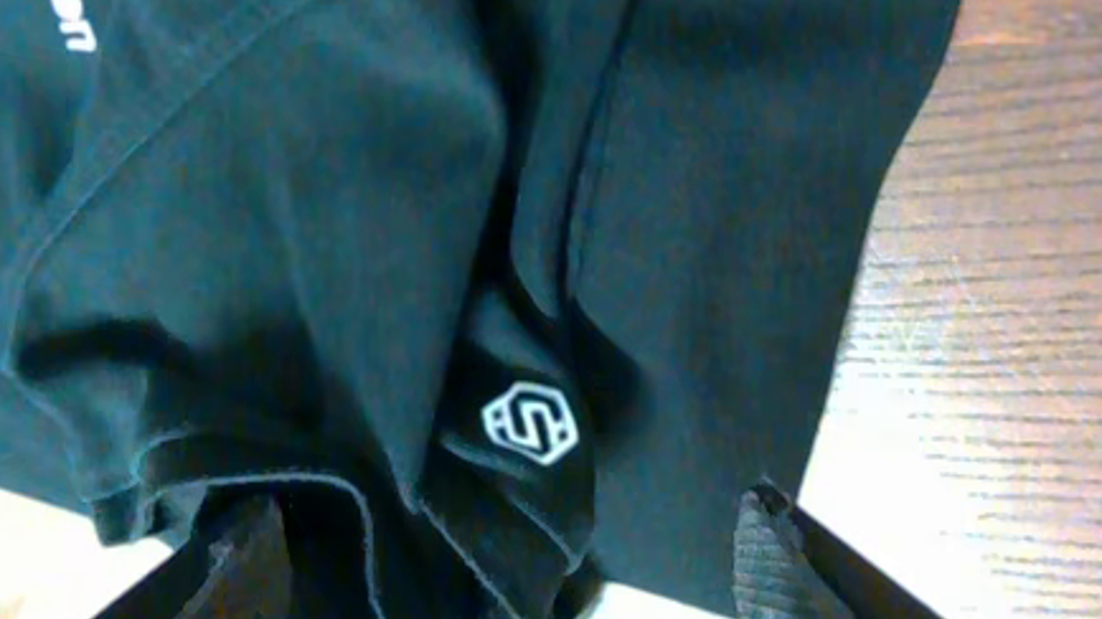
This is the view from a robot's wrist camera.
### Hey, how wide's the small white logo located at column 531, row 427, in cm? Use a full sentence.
Side to side, the width of the small white logo located at column 531, row 427 is about 1.7 centimeters.

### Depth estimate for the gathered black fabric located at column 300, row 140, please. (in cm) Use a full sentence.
The camera is separated from the gathered black fabric located at column 300, row 140 by 18.5 centimeters.

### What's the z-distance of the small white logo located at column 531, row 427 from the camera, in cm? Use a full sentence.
The camera depth at the small white logo located at column 531, row 427 is 18.3 centimeters.

